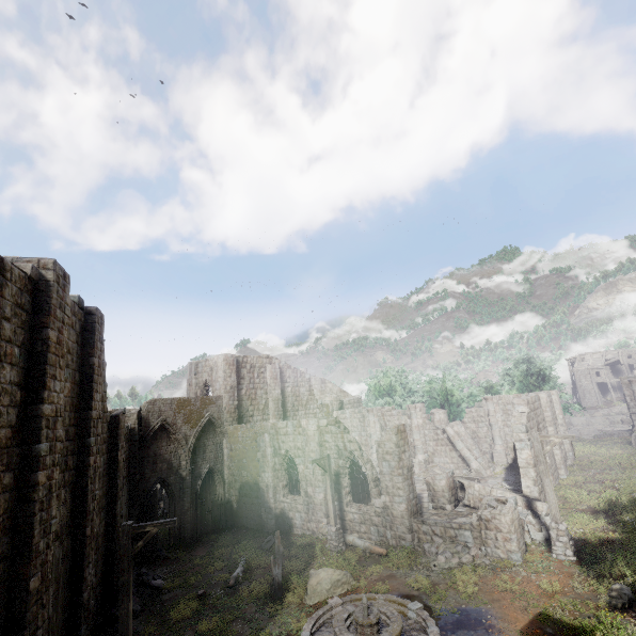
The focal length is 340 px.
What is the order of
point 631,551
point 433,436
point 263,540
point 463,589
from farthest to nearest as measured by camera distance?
1. point 433,436
2. point 263,540
3. point 631,551
4. point 463,589

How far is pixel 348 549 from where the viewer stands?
1774cm

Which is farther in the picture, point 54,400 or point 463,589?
point 463,589

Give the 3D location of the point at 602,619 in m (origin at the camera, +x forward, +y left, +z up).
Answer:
(10.29, -8.49, -9.05)

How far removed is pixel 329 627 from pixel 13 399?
1133 cm

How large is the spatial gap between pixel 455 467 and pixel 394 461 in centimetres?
1520

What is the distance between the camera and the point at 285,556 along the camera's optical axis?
18.1m

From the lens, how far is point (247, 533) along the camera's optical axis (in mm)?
23619

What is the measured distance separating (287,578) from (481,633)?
8.51 m

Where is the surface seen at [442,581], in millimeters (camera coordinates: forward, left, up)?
(13210, -4800, -10236)

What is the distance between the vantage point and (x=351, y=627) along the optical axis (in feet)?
33.7

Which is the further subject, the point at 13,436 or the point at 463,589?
the point at 463,589

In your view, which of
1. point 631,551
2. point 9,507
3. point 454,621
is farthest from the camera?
point 631,551

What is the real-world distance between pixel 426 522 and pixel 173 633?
11579mm

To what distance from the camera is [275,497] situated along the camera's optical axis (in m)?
23.2

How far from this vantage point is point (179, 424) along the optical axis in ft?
79.9

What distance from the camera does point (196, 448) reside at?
25.3 m

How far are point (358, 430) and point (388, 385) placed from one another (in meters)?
16.1

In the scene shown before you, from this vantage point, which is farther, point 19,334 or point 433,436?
point 433,436

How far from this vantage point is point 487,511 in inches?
583

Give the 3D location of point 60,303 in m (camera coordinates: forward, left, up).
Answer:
(9.80, 7.53, 0.39)

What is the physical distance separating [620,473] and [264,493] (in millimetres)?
24741

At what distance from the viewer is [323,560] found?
16.8 m
